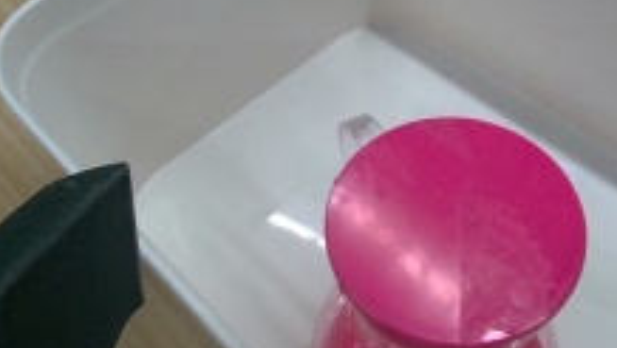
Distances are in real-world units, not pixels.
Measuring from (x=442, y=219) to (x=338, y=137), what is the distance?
0.16m

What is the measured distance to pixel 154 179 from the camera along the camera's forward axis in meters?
0.26

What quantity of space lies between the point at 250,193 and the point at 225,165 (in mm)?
19

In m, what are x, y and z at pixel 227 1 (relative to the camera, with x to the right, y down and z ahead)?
(-0.030, -0.066, 0.236)

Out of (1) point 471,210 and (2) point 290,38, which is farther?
(2) point 290,38

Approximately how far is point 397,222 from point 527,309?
0.03 meters

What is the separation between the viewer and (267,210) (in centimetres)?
24.7

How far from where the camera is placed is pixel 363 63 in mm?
287

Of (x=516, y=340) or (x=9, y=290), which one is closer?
(x=9, y=290)

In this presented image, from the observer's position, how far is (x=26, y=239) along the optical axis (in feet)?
0.24

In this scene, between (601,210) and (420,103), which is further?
(420,103)

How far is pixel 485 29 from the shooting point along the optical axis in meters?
0.26

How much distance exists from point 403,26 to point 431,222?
205mm

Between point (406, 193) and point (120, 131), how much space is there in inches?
6.10

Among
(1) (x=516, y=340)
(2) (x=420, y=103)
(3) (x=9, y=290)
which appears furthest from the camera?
(2) (x=420, y=103)

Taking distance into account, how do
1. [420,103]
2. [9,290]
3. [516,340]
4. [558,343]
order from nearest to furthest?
[9,290]
[516,340]
[558,343]
[420,103]

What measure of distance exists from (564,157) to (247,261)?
13.5cm

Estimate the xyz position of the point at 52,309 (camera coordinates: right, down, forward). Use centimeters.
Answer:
(-2.9, 1.6, 7.3)

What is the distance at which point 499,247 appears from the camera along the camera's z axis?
98mm

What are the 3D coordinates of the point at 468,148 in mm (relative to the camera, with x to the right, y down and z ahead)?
(29, -5, 110)

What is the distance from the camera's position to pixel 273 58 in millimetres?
272

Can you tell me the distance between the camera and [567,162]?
245mm

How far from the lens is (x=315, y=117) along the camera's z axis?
0.889ft
